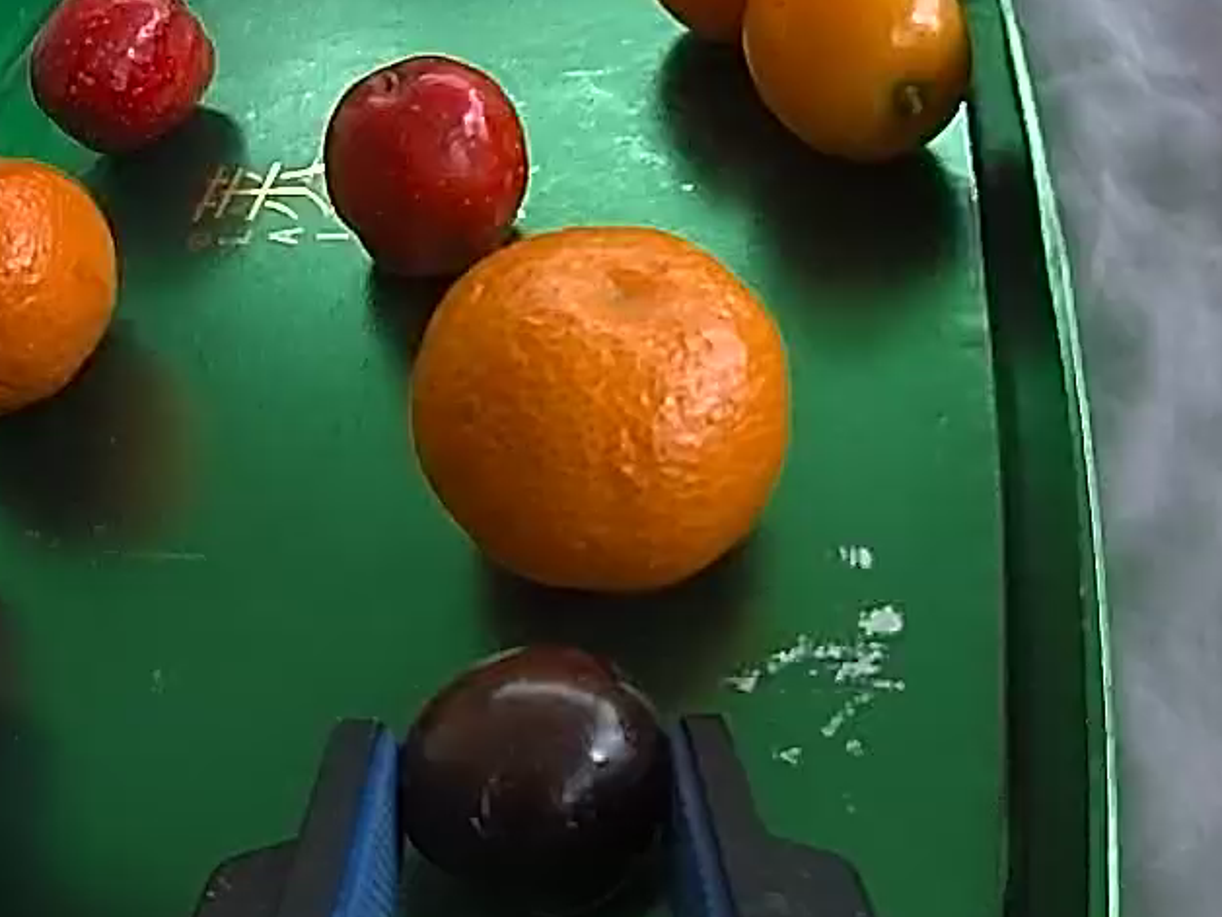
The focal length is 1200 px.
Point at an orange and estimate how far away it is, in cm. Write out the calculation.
Position in the image: (600, 378)
Edge pixels: (411, 409), (787, 409)
Size in pixels = 787 - 411 = 376 px
Real size ≈ 4.3 cm
Depth = focal length × real size / size in pixels = 1200 × 4.3 / 376 = 13.7 cm
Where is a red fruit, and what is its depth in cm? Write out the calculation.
Position in the image: (427, 158)
Edge pixels: (343, 221), (512, 108)
Size in pixels = √((512 - 343)² + (221 - 108)²) = 203 px
Real size ≈ 3.1 cm
Depth = focal length × real size / size in pixels = 1200 × 3.1 / 203 = 18.3 cm
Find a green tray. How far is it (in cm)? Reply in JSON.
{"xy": [189, 563], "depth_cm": 16.3}
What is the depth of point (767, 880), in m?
0.09
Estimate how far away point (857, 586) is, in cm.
14.4
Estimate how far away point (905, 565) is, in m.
0.14
